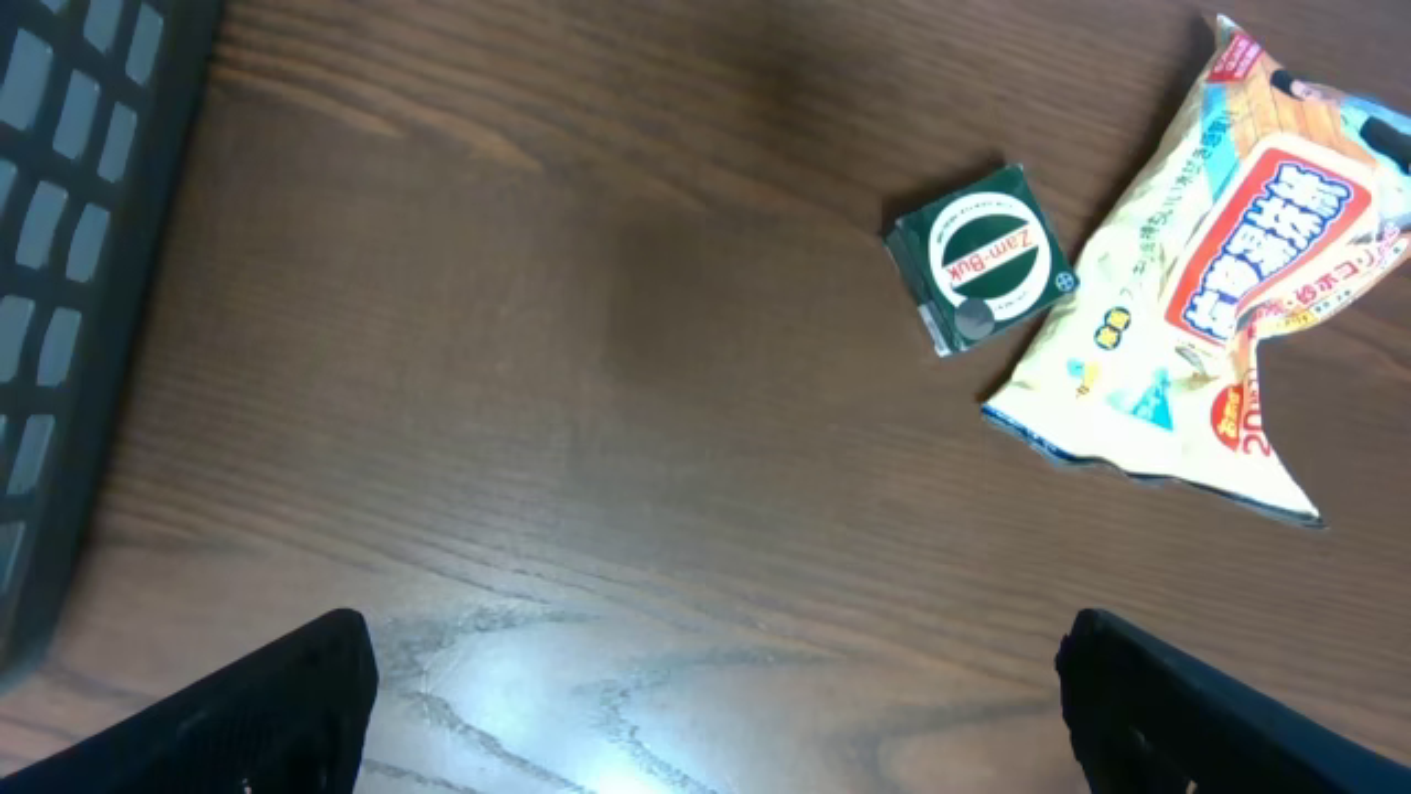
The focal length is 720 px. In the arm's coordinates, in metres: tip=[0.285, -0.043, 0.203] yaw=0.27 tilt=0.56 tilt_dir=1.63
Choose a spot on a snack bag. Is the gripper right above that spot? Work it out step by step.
Snack bag: pixel (1251, 234)
Spot straight below the gripper: (642, 522)
Offset right in the picture ≈ 0.238 m
Offset up in the picture ≈ 0.120 m
Picture right, in the arm's axes = (cos(yaw), sin(yaw)) = (cos(0.27), sin(0.27)) = (0.964, 0.267)
Picture up, in the arm's axes = (-sin(yaw), cos(yaw)) = (-0.267, 0.964)
Move = offset right × picture right + offset up × picture up = 0.238 × (0.964, 0.267) + 0.120 × (-0.267, 0.964) = (0.197, 0.179) m
Goal = tip + move = (0.285, -0.043) + (0.197, 0.179) = (0.482, 0.136) m
Distance to move = √(0.197² + 0.179²) = 0.266 m
Lined up (within 0.02 m)? 0.266 ≥ 0.02, so no
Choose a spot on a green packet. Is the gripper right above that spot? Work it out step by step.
Green packet: pixel (977, 252)
Spot straight below the gripper: (642, 522)
Offset right in the picture ≈ 0.139 m
Offset up in the picture ≈ 0.117 m
Picture right, in the arm's axes = (cos(yaw), sin(yaw)) = (cos(0.27), sin(0.27)) = (0.964, 0.267)
Picture up, in the arm's axes = (-sin(yaw), cos(yaw)) = (-0.267, 0.964)
Move = offset right × picture right + offset up × picture up = 0.139 × (0.964, 0.267) + 0.117 × (-0.267, 0.964) = (0.103, 0.150) m
Goal = tip + move = (0.285, -0.043) + (0.103, 0.150) = (0.388, 0.107) m
Distance to move = √(0.103² + 0.150²) = 0.182 m
Lined up (within 0.02 m)? 0.182 ≥ 0.02, so no
